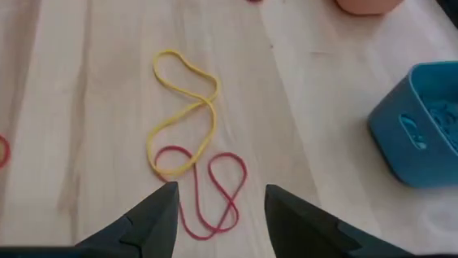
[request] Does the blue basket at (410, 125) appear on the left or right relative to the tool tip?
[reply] Right
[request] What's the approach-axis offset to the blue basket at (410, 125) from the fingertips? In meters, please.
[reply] 0.111 m
